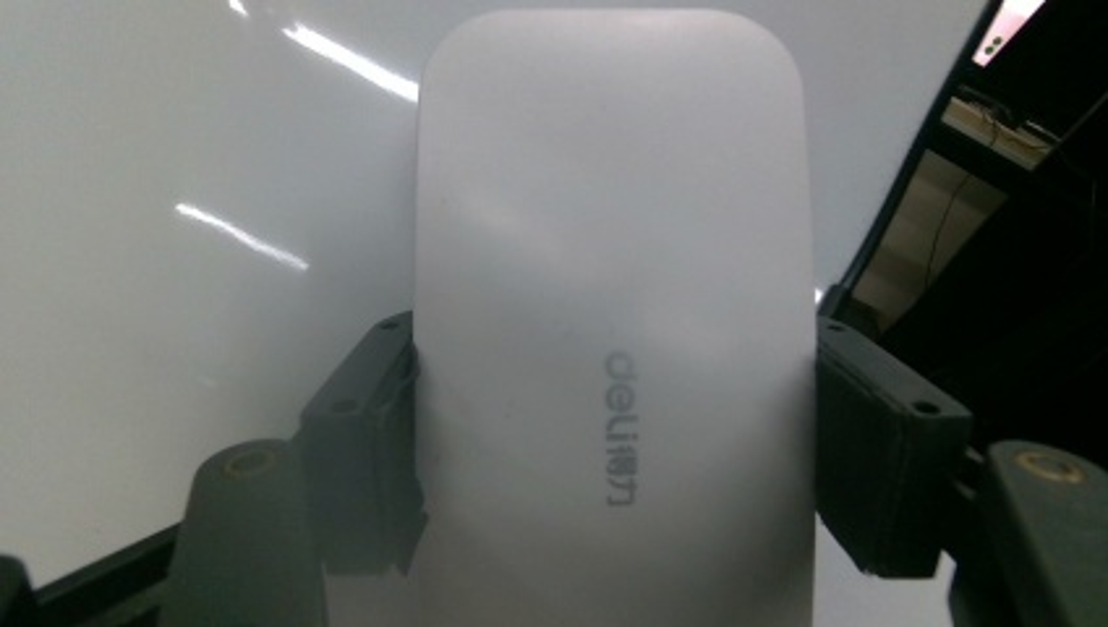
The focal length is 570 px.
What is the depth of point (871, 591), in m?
0.248
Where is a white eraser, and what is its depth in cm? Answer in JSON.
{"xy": [615, 325], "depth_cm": 8.4}
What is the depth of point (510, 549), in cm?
8.3
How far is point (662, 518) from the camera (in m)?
0.082
